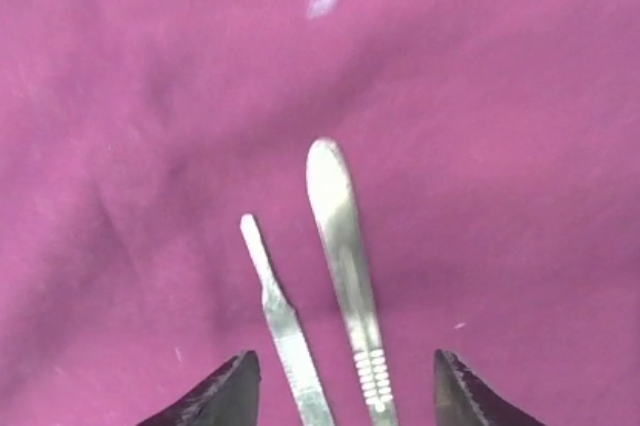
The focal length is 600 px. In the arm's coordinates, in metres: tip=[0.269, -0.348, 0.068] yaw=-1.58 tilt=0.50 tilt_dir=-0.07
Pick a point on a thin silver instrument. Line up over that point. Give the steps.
Thin silver instrument: pixel (286, 332)
Going straight down, the gripper lands at: (348, 286)
Error right in the picture ≈ -0.021 m
Error up in the picture ≈ -0.016 m
Picture right, in the arm's axes = (cos(yaw), sin(yaw)) = (cos(-1.58), sin(-1.58)) = (-0.009, -1.000)
Picture up, in the arm's axes = (-sin(yaw), cos(yaw)) = (1.000, -0.009)
Move = error right × picture right + error up × picture up = -0.021 × (-0.009, -1.000) + (-0.016) × (1.000, -0.009) = (-0.016, 0.021) m
New position = tip + move = (0.269, -0.348) + (-0.016, 0.021) = (0.253, -0.327) m
Distance to move = √((-0.016)² + 0.021²) = 0.026 m
Already lined up (within 0.02 m)? 0.026 ≥ 0.02, so no
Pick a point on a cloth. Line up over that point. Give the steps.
Cloth: pixel (116, 68)
Going straight down, the gripper lands at: (348, 286)
Error right in the picture ≈ -0.065 m
Error up in the picture ≈ 0.067 m
Picture right, in the arm's axes = (cos(yaw), sin(yaw)) = (cos(-1.58), sin(-1.58)) = (-0.009, -1.000)
Picture up, in the arm's axes = (-sin(yaw), cos(yaw)) = (1.000, -0.009)
Move = error right × picture right + error up × picture up = -0.065 × (-0.009, -1.000) + 0.067 × (1.000, -0.009) = (0.068, 0.064) m
New position = tip + move = (0.269, -0.348) + (0.068, 0.064) = (0.337, -0.284) m
Distance to move = √(0.068² + 0.064²) = 0.093 m
Already lined up (within 0.02 m)? 0.093 ≥ 0.02, so no
